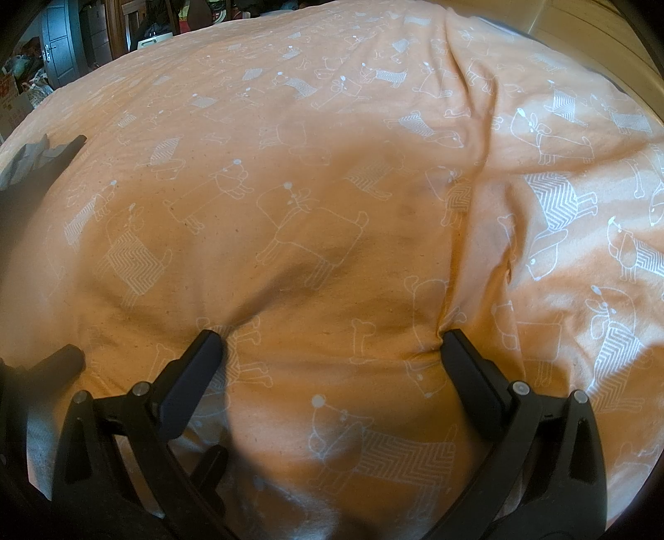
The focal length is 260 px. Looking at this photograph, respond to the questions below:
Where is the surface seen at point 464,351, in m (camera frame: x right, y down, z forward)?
(0.050, 0.033, 0.086)

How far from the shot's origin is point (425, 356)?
0.103 meters

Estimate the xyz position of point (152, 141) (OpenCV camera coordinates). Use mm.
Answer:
(-172, -119, 181)

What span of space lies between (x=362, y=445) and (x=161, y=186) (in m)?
0.208

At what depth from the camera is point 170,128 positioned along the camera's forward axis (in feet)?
0.612

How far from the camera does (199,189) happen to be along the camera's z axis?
0.505 feet

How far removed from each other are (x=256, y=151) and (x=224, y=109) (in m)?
0.080

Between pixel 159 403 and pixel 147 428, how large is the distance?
0.011 metres

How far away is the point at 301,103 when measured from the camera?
19.1cm

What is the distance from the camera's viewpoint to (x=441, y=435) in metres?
0.081

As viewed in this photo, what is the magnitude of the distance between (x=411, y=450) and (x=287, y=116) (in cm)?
23.3

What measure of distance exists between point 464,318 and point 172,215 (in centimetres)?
18.2

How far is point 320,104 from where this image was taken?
190 millimetres

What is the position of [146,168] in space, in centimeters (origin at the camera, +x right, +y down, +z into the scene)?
(-15.8, -8.4, 16.6)

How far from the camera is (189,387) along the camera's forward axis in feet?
0.241

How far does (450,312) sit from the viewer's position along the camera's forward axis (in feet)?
0.347

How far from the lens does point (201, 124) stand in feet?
0.603
